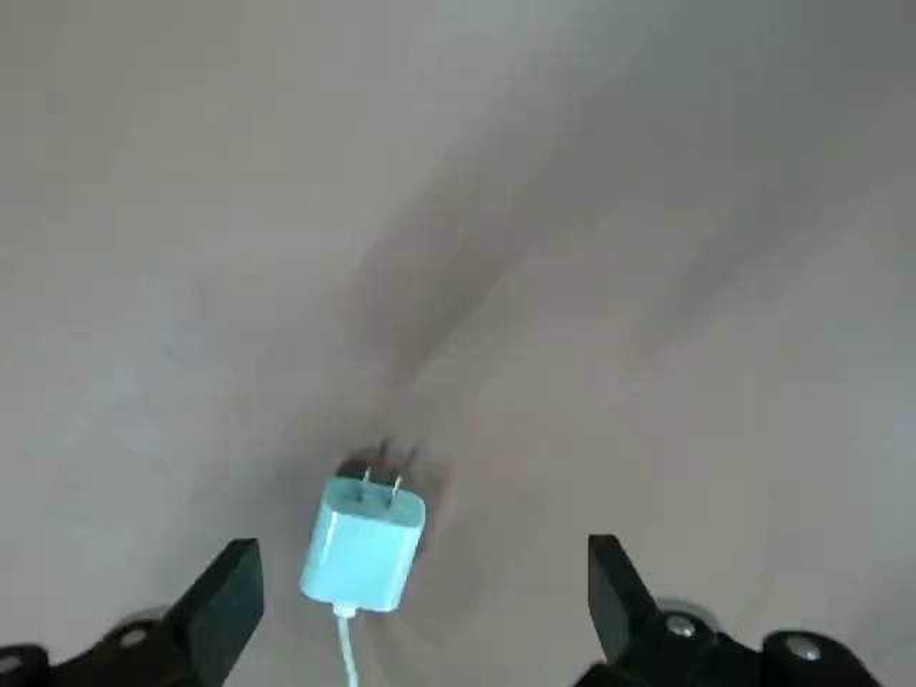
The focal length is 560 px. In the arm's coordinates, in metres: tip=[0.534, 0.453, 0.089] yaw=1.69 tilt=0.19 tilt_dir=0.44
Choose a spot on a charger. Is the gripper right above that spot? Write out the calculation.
Charger: pixel (369, 523)
Spot straight below the gripper: (428, 417)
Offset right in the image ≈ -0.024 m
Offset up in the image ≈ -0.031 m
Image right, in the arm's axes = (cos(yaw), sin(yaw)) = (cos(1.69), sin(1.69)) = (-0.119, 0.993)
Image up, in the arm's axes = (-sin(yaw), cos(yaw)) = (-0.993, -0.119)
Move = offset right * image right + offset up * image up = -0.024 * (-0.119, 0.993) + (-0.031) * (-0.993, -0.119) = (0.034, -0.020) m
Target = tip + move = (0.534, 0.453) + (0.034, -0.020) = (0.568, 0.433) m
Length of the move = sqrt(0.034^2 + (-0.020)^2) = 0.039 m
Lined up (within 0.02 m)? 0.039 >= 0.02, so no
